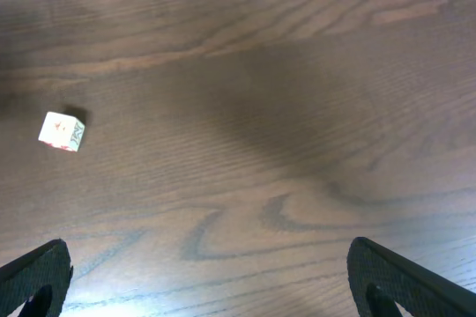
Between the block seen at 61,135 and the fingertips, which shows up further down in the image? The fingertips.
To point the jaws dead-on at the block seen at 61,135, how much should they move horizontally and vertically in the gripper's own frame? Left: 0.144 metres / down: 0.026 metres.
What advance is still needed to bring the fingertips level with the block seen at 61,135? 0.194 metres.
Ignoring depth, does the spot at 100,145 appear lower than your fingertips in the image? No.
